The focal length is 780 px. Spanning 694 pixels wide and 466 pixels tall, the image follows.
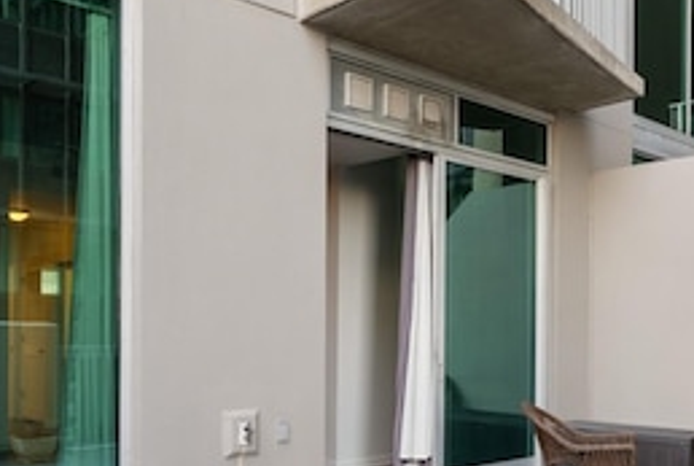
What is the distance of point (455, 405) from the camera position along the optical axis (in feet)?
18.7

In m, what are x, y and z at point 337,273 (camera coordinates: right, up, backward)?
(-0.07, -0.37, -6.70)

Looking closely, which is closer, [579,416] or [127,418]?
[127,418]

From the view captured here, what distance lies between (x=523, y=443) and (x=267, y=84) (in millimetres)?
3543

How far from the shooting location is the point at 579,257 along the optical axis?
6711mm

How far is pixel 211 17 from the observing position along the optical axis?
4.49m

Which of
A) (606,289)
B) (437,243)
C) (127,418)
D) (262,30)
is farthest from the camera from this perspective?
(606,289)

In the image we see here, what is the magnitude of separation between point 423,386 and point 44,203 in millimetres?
2796

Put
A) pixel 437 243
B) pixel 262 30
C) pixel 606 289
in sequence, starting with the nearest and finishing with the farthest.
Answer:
pixel 262 30, pixel 437 243, pixel 606 289

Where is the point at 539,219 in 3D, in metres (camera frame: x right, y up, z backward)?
(1.62, 0.09, -6.49)

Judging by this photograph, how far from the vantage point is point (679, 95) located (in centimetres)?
767

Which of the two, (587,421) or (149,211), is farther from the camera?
(587,421)

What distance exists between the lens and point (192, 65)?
437 centimetres

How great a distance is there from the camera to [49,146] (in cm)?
395

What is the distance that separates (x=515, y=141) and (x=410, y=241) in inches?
55.3

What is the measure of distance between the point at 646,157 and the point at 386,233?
2663 mm

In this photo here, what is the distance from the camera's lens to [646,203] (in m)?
6.52

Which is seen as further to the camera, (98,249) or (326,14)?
(326,14)

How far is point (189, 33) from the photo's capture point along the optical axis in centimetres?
439

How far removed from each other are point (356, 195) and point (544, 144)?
166 centimetres

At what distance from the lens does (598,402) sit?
6.58 m

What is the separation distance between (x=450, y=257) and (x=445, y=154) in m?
0.74

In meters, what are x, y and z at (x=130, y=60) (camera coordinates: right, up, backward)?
(-1.10, 0.85, -4.19)
